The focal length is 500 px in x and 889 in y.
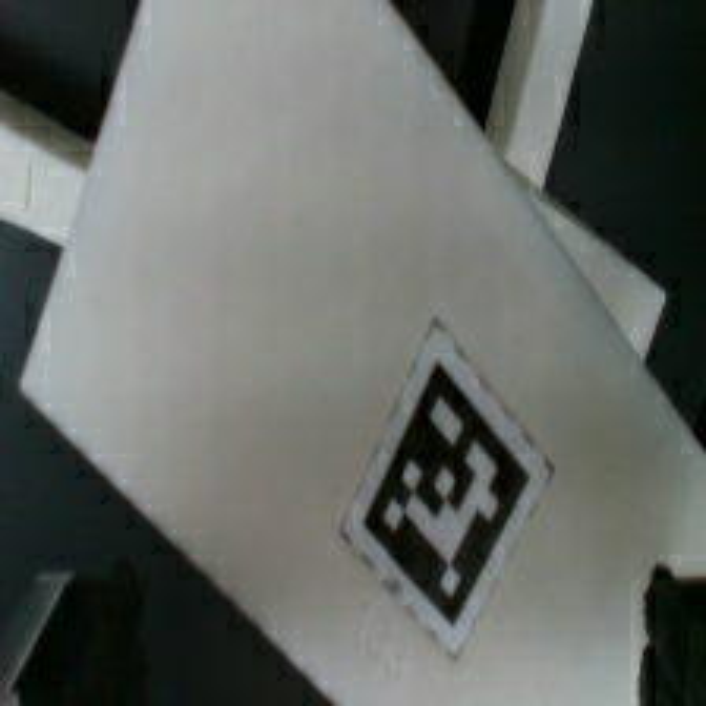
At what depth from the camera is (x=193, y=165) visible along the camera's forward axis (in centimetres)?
7.0

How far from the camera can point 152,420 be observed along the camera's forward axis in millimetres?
75

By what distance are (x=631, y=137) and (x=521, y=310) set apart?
22.4 cm

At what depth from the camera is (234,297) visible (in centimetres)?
7.3

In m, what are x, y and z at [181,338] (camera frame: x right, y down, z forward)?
(-0.026, -0.001, 0.074)

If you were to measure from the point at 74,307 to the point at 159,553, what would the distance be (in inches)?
8.49

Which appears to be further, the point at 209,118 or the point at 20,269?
the point at 20,269

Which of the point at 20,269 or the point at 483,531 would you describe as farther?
the point at 20,269

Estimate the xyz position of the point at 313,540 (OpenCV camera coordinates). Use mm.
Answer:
(-7, 18, 81)

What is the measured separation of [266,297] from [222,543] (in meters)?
0.024

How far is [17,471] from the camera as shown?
0.245 meters

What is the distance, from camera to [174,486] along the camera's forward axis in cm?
7.7

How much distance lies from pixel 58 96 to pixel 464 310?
0.212 meters

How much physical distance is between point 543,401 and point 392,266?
2.7 cm

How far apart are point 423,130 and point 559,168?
0.212 meters

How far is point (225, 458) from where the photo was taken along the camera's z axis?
77 mm

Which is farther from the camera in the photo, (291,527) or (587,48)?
(587,48)

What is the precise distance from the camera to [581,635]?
0.286 feet

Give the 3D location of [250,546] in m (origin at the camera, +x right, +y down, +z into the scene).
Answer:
(-0.017, 0.018, 0.080)

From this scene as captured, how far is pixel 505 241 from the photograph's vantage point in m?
0.074

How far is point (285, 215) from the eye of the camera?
0.235 ft
